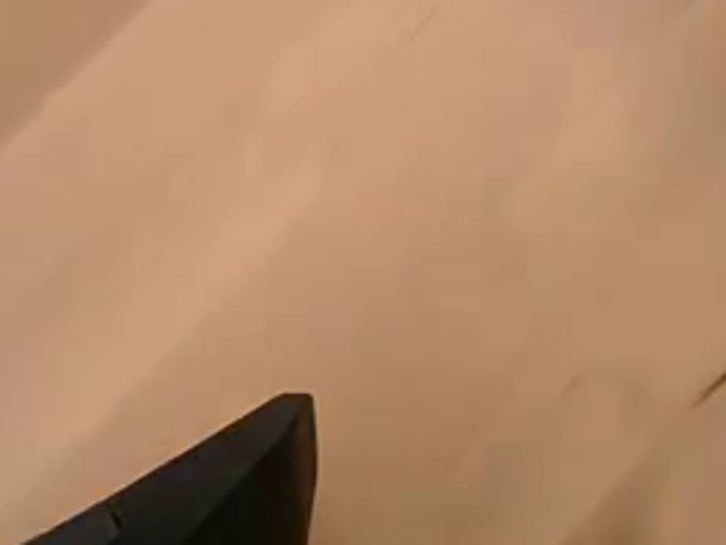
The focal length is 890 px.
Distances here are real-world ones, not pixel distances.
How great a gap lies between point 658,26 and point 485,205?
0.093 meters

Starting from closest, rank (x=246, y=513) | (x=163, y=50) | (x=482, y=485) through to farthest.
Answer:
1. (x=246, y=513)
2. (x=482, y=485)
3. (x=163, y=50)

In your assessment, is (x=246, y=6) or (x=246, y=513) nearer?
(x=246, y=513)

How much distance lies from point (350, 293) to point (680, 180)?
0.124 m

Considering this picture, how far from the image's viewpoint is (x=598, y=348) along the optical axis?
30.4cm

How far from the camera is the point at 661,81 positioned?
31.4 cm

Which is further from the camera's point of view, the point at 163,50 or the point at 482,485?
the point at 163,50

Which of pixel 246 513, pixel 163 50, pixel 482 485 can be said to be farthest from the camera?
pixel 163 50

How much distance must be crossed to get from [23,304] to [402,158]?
0.459 feet

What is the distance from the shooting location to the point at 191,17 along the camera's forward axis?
0.327 metres

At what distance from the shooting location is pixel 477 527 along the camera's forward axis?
299 mm

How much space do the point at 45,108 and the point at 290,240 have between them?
98mm

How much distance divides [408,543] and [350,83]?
0.161 meters

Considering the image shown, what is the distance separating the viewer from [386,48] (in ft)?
1.055

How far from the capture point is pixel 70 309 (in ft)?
1.036

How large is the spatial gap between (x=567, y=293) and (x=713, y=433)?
0.070 meters

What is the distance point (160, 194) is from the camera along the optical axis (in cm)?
31.9

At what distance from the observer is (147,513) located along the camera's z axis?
75 mm

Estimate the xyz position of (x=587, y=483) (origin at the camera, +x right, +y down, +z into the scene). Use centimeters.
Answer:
(7.7, 7.2, 29.9)

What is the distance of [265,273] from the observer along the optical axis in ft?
1.029

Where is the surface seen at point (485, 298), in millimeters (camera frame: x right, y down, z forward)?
(43, 9, 308)

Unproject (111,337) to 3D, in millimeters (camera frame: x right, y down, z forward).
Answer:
(-85, 22, 314)
